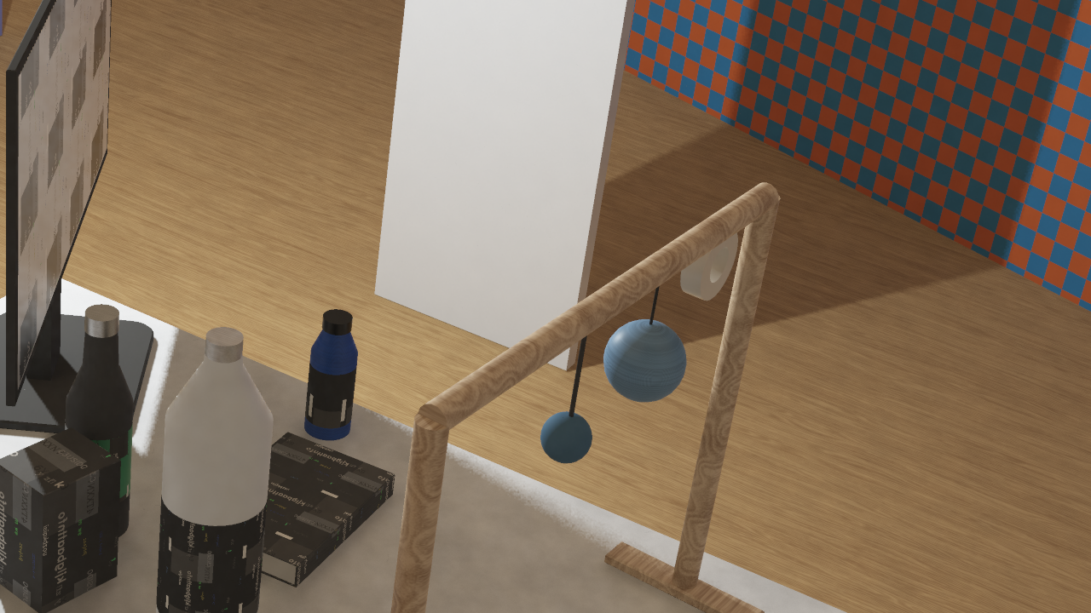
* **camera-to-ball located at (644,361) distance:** 1.55 m
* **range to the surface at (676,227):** 4.15 m
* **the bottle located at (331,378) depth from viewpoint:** 1.99 m
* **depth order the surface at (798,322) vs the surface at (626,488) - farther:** the surface at (798,322)
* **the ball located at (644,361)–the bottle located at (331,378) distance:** 0.53 m
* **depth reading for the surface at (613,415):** 3.48 m
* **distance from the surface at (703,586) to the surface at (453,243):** 1.78 m
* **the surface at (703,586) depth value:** 1.88 m
